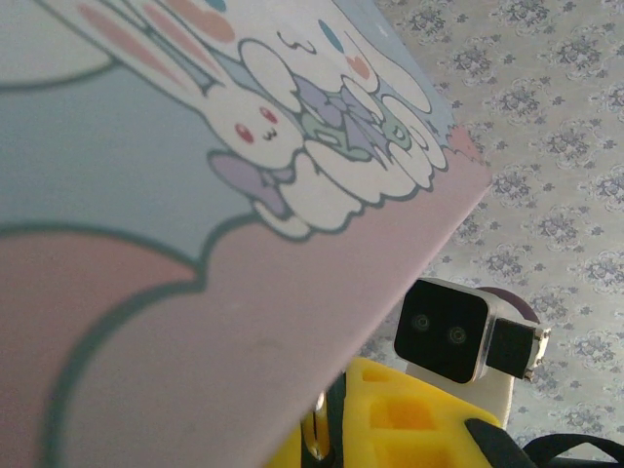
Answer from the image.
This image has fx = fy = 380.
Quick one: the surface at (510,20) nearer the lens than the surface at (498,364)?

no

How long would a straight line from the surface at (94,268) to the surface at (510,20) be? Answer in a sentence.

A string stretched from the surface at (94,268) to the surface at (510,20) would measure 62.8 centimetres.

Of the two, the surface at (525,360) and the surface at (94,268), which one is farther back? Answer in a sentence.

Measured from the camera, the farther of the surface at (525,360) and the surface at (94,268) is the surface at (525,360).

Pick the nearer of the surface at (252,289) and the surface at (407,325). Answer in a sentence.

Between the surface at (407,325) and the surface at (252,289), the nearer to the camera turns out to be the surface at (252,289).

